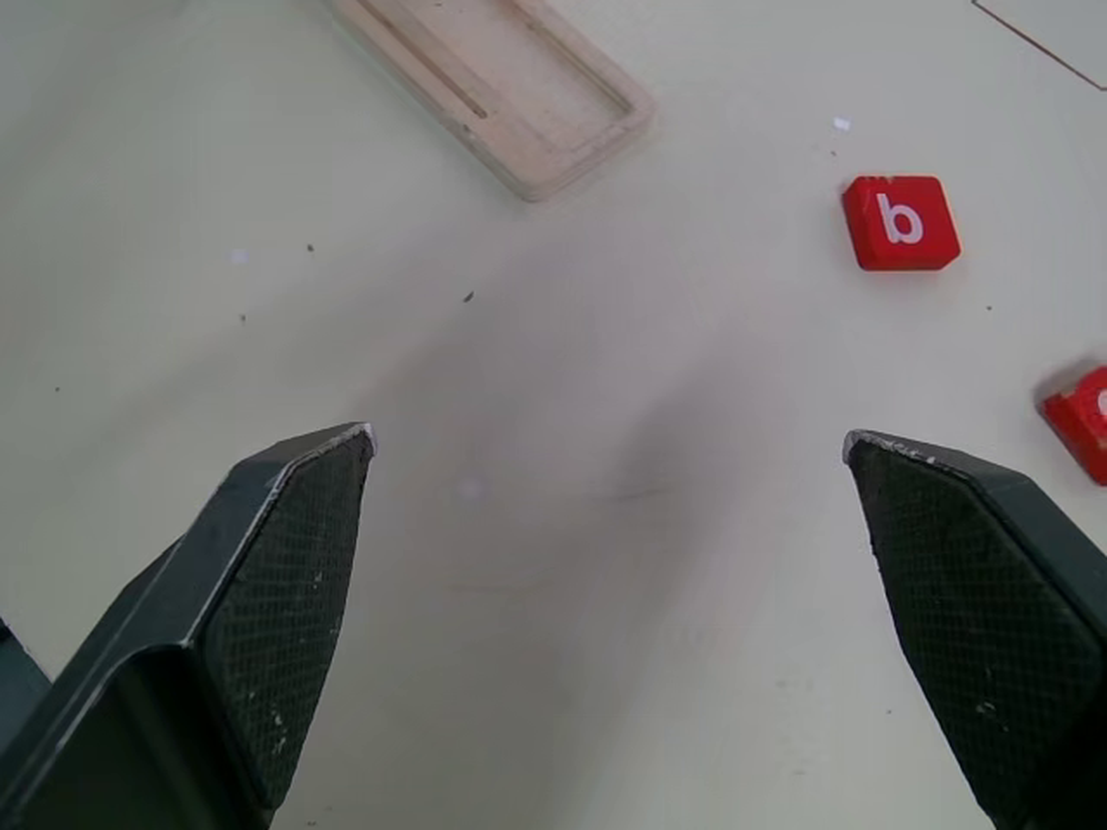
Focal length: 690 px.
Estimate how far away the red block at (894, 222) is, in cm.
21.6
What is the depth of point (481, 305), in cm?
19.5
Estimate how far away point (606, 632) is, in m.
0.167
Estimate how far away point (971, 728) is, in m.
0.071
